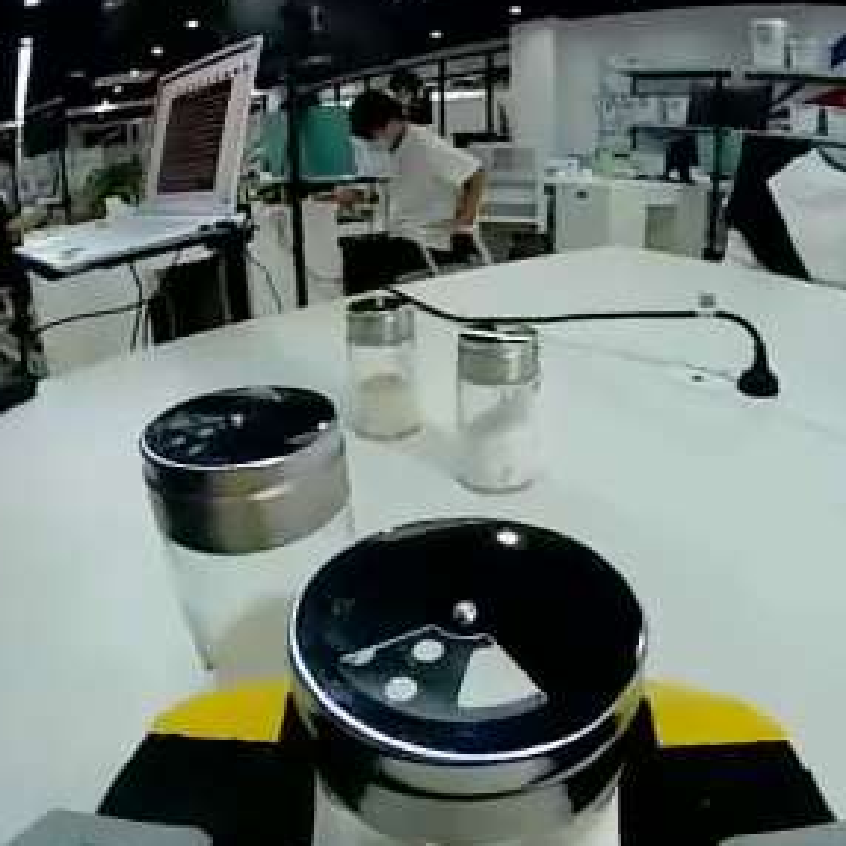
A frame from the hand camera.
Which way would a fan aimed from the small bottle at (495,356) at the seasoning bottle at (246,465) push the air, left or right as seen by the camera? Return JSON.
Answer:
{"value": "left"}
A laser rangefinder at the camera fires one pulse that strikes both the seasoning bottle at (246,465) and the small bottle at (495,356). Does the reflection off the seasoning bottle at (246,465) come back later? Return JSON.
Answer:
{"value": "no"}
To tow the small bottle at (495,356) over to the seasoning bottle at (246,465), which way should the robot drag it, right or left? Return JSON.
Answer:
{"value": "left"}
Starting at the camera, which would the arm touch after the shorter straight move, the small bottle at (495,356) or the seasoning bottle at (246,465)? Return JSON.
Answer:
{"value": "the seasoning bottle"}
